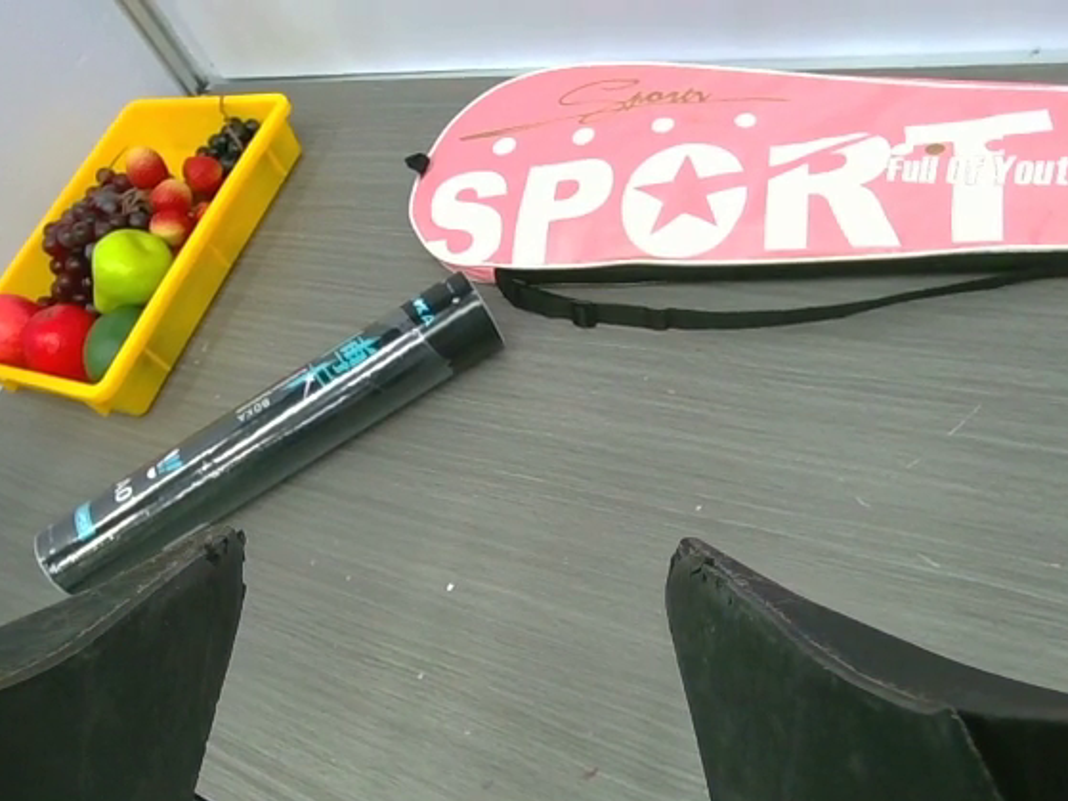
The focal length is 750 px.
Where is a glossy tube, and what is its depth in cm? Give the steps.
Position in the image: (444, 329)
Endpoints: (46, 572), (486, 305)
Span in the image = sqrt((486 - 46)^2 + (572 - 305)^2) = 515 px
True span: about 38.6 cm
Distance = focal length * true span / span in the image = 750 * 38.6 / 515 = 56.2 cm
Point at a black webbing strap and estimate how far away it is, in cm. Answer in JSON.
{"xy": [524, 291], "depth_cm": 59.6}
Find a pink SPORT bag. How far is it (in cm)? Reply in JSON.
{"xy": [600, 173], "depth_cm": 59.7}
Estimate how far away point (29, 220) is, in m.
0.85
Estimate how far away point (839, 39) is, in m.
0.61
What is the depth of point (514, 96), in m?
0.69
